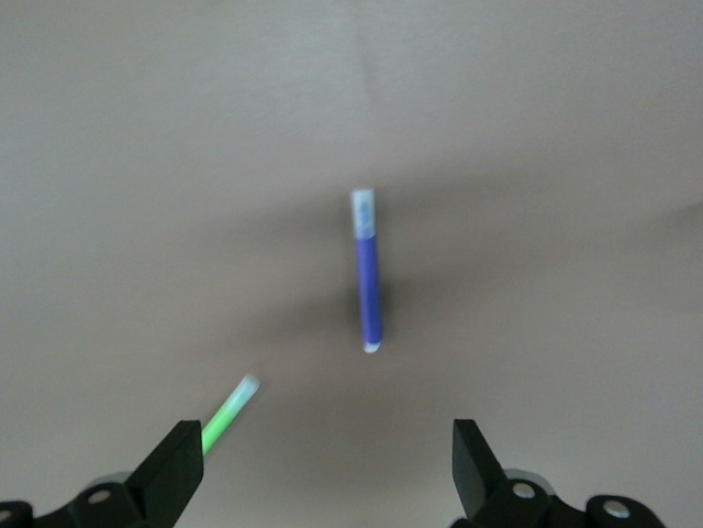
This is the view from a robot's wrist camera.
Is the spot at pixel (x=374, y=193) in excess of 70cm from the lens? no
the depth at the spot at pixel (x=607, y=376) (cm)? 38.0cm
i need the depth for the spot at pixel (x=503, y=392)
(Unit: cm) 38.7cm
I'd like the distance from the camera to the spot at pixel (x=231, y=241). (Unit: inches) 13.3in
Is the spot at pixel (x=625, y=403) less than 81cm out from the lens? yes
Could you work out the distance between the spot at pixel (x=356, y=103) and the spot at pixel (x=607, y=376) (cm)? 32.2cm
